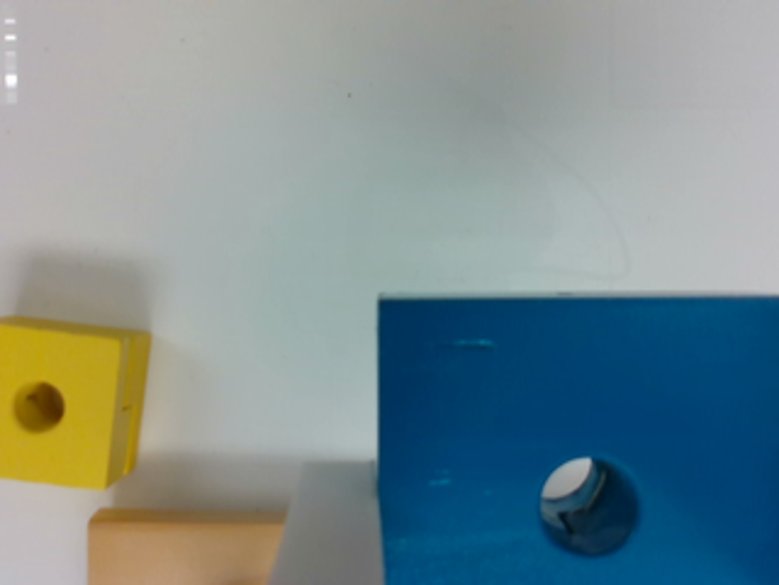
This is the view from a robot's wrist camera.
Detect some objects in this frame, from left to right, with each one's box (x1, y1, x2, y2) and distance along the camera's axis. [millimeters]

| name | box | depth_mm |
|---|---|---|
| yellow block with hole | [0, 317, 151, 490] | 244 |
| light wooden block | [88, 509, 285, 585] | 257 |

